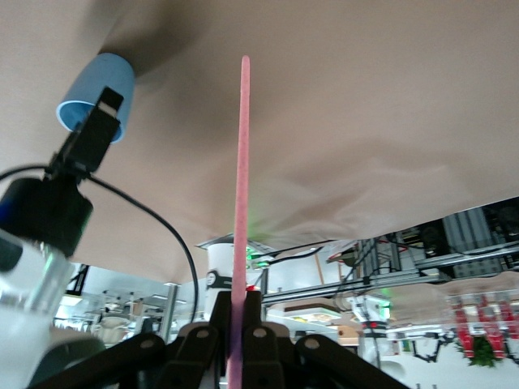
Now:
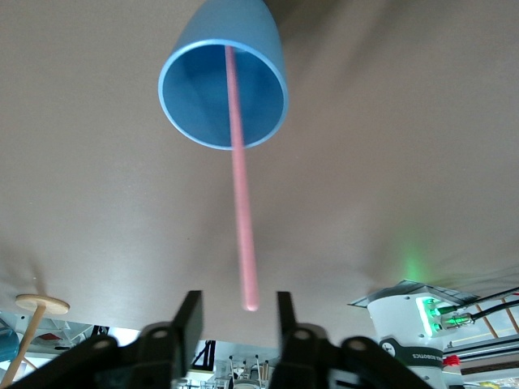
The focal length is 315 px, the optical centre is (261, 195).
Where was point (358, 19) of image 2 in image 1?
[182, 86]
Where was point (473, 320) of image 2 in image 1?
[270, 265]
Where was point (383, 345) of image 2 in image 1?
[210, 274]
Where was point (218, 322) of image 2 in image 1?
[90, 247]
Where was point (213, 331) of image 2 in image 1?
[85, 255]
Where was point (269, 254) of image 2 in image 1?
[134, 199]
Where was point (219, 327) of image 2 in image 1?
[91, 251]
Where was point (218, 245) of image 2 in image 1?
[94, 186]
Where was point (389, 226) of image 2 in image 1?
[215, 195]
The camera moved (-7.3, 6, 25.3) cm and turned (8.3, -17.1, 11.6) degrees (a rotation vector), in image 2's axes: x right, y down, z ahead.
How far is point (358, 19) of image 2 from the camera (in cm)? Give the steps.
In image 1: (182, 86)
Lens distortion: small
Corrected for the turn = (182, 86) rotated by (-8.3, 17.1, -11.6) degrees = (264, 145)
Parallax in y = 145 - 19 = 126 px
Pixels from centre = 145 - 195 = -50 px
Depth = (focal length * move down - pixels from centre * move ahead) / parallax = (315 * 6 - (-50) * 25.3) / 126 = (1890 - (-1265)) / 126 = 3155 / 126 = 25.0 cm
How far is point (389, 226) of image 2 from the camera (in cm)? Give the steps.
In image 1: (215, 195)
Lens distortion: small
Corrected for the turn = (215, 195) rotated by (-8.3, 17.1, -11.6) degrees = (315, 241)
Parallax in x = 315 - 389 = -74 px
Pixels from centre = 315 - 261 = 54 px
Depth = (focal length * move right - pixels from centre * move ahead) / parallax = (315 * (-7.3) - 54 * 25.3) / (-74) = (-2299.5 - 1366.2) / (-74) = -3665.7 / (-74) = 49.5 cm
